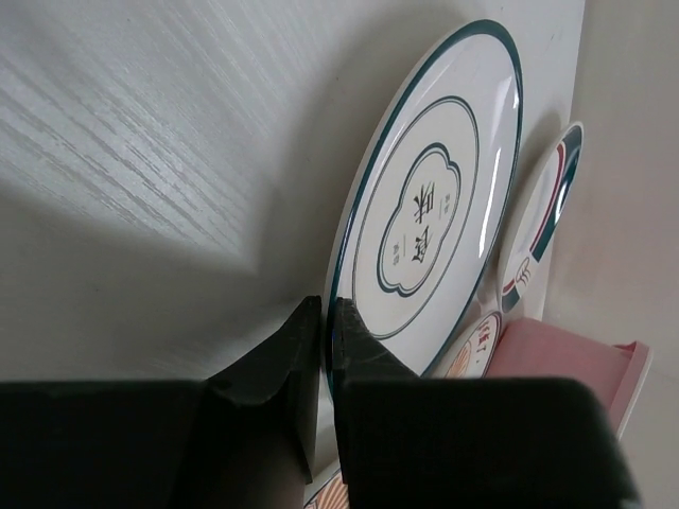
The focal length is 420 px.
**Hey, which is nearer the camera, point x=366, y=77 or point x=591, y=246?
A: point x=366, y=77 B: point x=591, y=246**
A

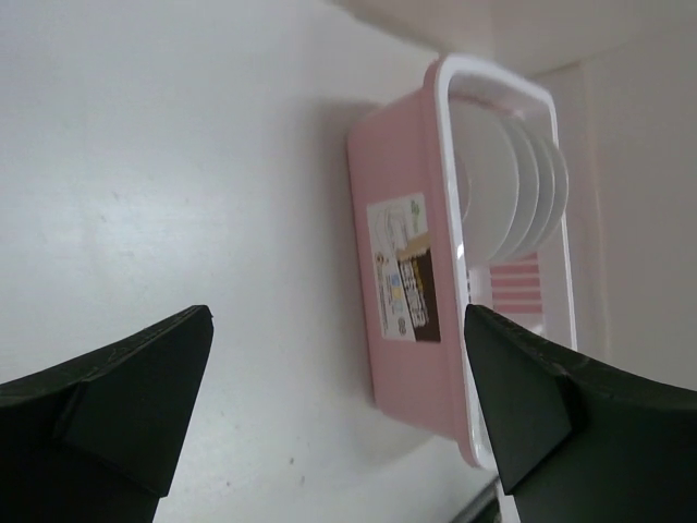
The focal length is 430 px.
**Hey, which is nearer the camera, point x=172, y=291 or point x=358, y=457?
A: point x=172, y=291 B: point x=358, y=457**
A

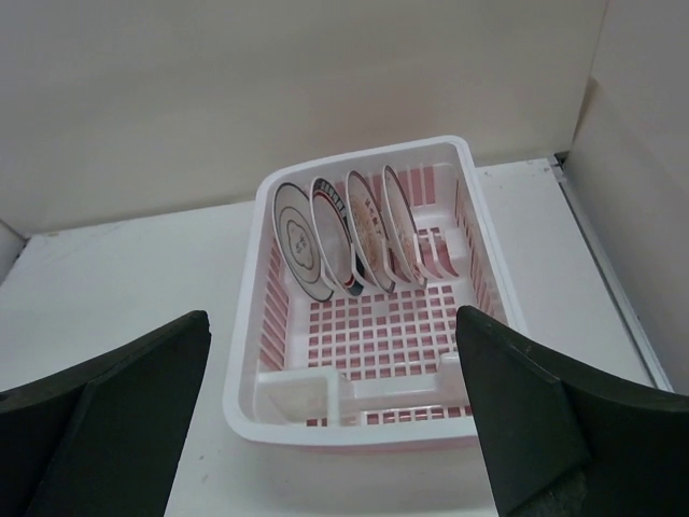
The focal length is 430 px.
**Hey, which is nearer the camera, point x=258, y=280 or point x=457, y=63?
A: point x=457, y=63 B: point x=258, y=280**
B

